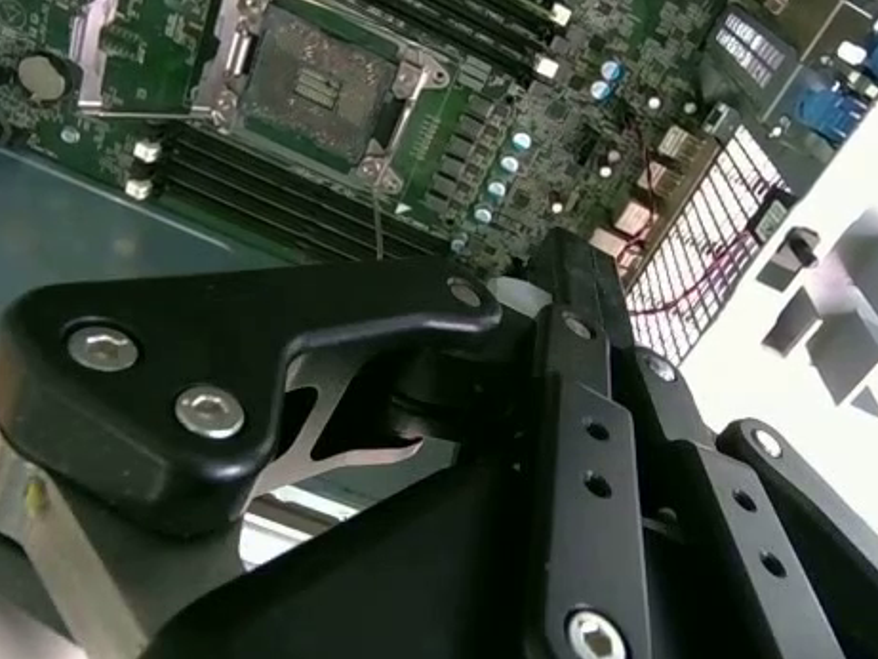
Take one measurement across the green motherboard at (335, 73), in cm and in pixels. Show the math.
Actual size ≈ 31.2 cm
Edges: (0, 73), (698, 73)
Size in the image = 698 - 0 = 698 px
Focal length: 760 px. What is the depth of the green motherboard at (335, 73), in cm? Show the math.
Distance from the camera = focal length * actual size / size in the image = 760 * 31.2 / 698 = 34.0 cm
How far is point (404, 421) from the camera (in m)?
0.11
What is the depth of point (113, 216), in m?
0.35
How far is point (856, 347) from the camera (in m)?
0.39
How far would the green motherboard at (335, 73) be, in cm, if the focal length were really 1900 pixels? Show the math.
Distance from the camera = focal length * actual size / size in the image = 1900 * 31.2 / 698 = 84.9 cm
